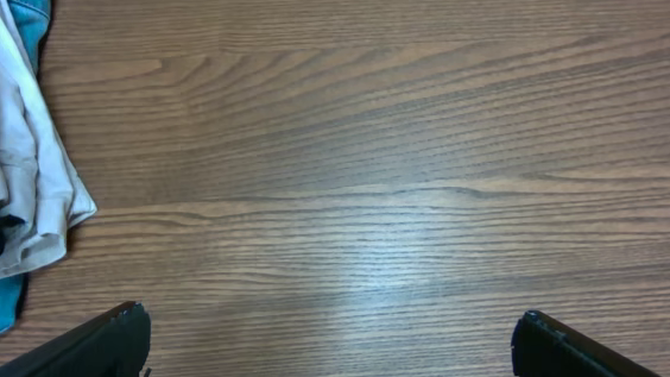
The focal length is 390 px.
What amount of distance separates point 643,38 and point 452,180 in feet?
0.729

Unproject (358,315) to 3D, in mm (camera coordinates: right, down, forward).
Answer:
(15, 84, 255)

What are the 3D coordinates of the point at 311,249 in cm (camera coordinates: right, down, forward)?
(-1.6, 4.2, 26.8)

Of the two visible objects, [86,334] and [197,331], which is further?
[197,331]

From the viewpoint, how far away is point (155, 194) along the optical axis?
0.276 metres

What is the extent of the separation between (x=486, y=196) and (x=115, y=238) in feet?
0.869

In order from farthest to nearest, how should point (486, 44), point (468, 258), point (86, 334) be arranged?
1. point (486, 44)
2. point (468, 258)
3. point (86, 334)

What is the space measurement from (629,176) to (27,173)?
1.388 feet

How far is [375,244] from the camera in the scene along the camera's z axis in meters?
0.270

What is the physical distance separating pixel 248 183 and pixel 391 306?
131mm

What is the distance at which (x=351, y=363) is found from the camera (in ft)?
0.809

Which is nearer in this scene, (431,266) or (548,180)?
(431,266)

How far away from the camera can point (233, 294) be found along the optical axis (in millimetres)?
257

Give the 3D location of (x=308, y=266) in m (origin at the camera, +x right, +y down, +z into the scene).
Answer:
(-0.018, 0.053, 0.264)

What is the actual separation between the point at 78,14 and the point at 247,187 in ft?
0.705

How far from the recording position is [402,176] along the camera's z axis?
0.286m

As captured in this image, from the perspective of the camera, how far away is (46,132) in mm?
263

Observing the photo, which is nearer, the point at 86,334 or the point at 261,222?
the point at 86,334

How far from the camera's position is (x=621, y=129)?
303mm

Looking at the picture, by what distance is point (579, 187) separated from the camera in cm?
28.7

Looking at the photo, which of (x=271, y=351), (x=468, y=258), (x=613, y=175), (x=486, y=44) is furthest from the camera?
(x=486, y=44)

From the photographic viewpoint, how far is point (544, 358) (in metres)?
0.082

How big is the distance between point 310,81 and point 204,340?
20.3 centimetres
